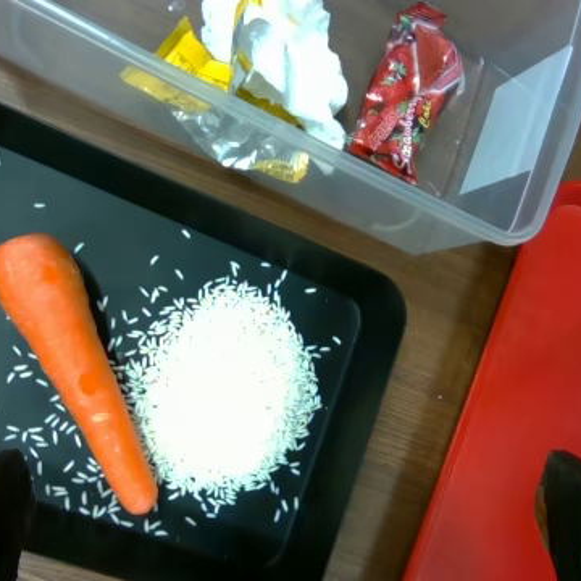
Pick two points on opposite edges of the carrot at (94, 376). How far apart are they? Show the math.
Actual size: about 13.3 cm
Edges: (10, 238), (151, 470)
Apparent size = sqrt((151 - 10)^2 + (470 - 238)^2) = 271 px
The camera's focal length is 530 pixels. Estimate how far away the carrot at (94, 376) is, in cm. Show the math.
Depth = focal length * actual size / apparent size = 530 * 13.3 / 271 = 26.0 cm
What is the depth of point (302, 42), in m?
0.296
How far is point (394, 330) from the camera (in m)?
0.293
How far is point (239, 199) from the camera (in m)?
0.313
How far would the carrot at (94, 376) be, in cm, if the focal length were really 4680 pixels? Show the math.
Depth = focal length * actual size / apparent size = 4680 * 13.3 / 271 = 229.7 cm
